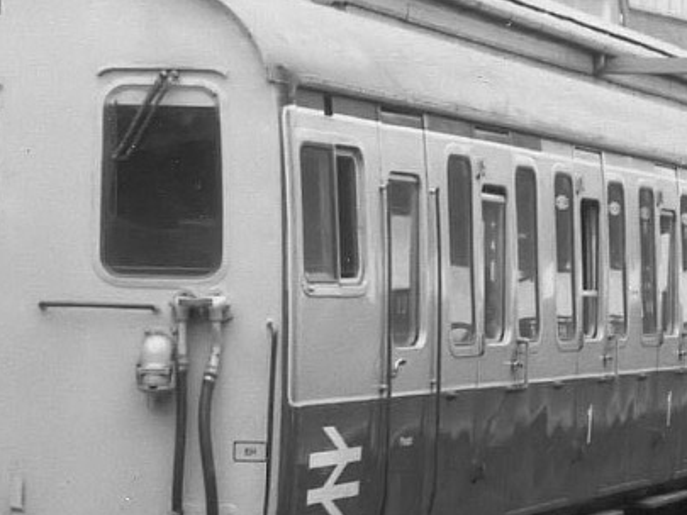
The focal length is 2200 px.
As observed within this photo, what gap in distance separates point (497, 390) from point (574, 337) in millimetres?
1125

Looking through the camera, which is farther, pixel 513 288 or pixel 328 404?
pixel 513 288

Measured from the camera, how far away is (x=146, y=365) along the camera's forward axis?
7.78 m

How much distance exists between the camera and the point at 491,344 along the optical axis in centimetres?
988

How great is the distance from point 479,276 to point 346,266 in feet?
4.73

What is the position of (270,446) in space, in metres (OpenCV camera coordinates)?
(-0.26, 0.67, 7.75)

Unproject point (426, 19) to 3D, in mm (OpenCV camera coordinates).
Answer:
(694, -1982, 18390)

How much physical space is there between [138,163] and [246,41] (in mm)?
596

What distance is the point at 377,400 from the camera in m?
8.65

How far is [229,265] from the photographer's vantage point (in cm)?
783

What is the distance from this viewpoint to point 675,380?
41.4 feet

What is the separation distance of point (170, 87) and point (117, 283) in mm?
731

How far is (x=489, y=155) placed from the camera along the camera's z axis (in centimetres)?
989

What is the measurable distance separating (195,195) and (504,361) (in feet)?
8.43

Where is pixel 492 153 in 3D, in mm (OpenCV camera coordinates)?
(674, -470, 9927)

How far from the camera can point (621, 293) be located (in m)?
11.7

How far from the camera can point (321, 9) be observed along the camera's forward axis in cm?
902

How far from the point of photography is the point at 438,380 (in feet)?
30.5

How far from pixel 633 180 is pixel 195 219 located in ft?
15.0
